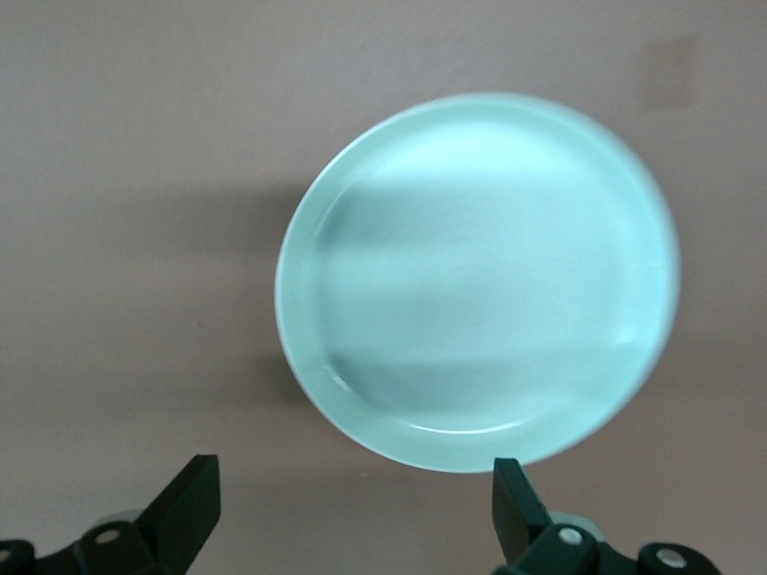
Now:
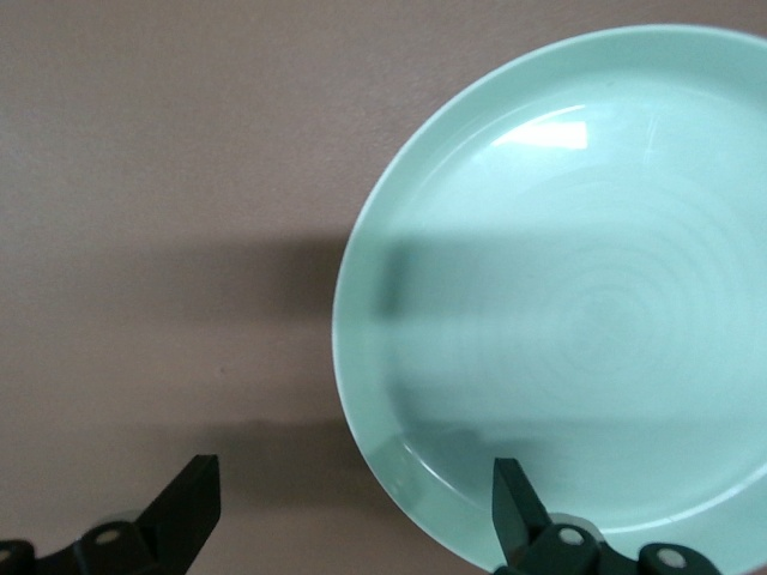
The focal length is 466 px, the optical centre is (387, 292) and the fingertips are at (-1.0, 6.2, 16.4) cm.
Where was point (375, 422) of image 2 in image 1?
[304, 343]
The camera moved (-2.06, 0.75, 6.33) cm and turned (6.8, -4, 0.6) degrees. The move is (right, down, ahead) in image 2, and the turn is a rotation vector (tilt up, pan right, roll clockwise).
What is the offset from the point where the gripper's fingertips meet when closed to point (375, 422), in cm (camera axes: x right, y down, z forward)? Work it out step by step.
Same point in image 1: (304, 343)
Lens distortion: small
With the camera's turn undone = (304, 343) rotated by (-6.8, 4, -0.6) degrees = (337, 400)
Shift in x = 337 - 375 = -38 px
Pixels from centre = 337 - 387 = -50 px
Depth = (focal length * move right - pixels from centre * move ahead) / shift = (466 * (-2.06) - (-50) * 6.33) / (-38) = (-959.96 - (-316.5)) / (-38) = -643.46 / (-38) = 16.9 cm
Right of the camera = (x - centre x) * depth / focal length = (375 - 387) * 16.9 / 466 = -0.4 cm
Down from the camera = (y - centre y) * depth / focal length = (422 - 292) * 16.9 / 466 = 4.7 cm
From the fingertips = (right, down, depth) - fingertips = (-0.4, 4.7, 16.9) - (-1.0, 6.2, 16.4) = (0.6, -1.5, 0.5) cm
Between the fingers? maybe
